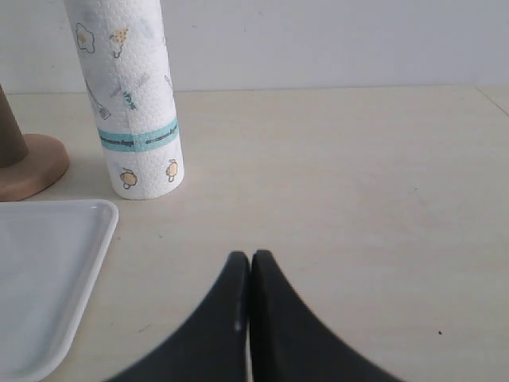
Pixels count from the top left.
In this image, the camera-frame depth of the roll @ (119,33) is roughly 0.334 m.
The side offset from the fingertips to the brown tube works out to 0.273 m left.
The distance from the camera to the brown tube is 0.457 m.
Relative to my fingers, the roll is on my left.
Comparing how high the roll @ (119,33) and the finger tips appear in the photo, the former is higher.
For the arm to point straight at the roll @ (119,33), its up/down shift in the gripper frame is 0.067 m up.
